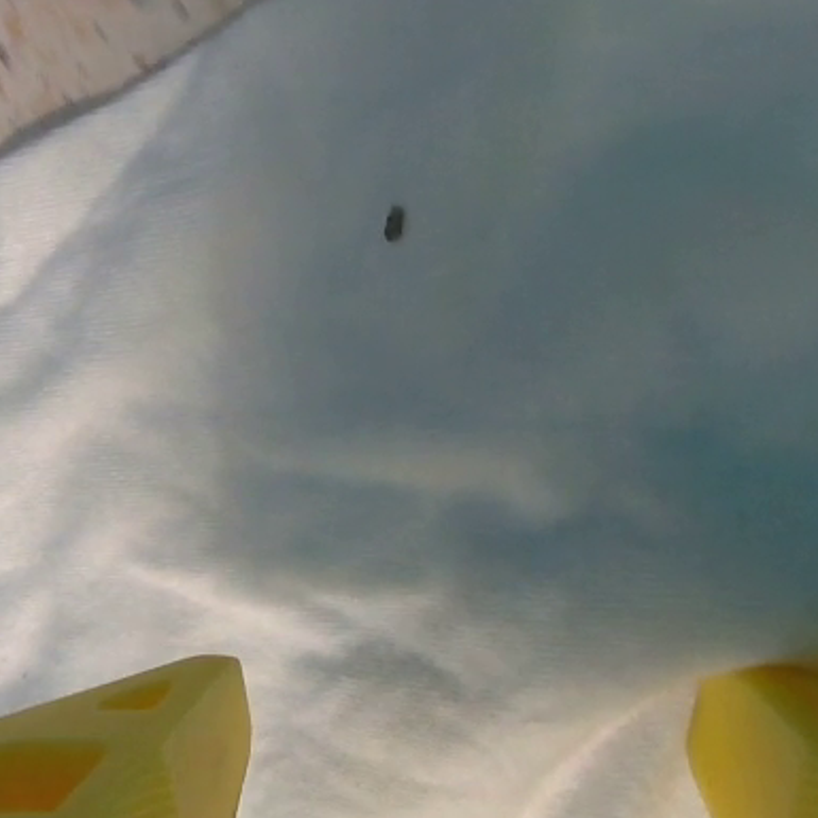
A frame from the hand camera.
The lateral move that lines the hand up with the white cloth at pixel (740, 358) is 2.6 centimetres right.
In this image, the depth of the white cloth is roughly 8.3 centimetres.
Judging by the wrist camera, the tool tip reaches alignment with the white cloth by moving up.
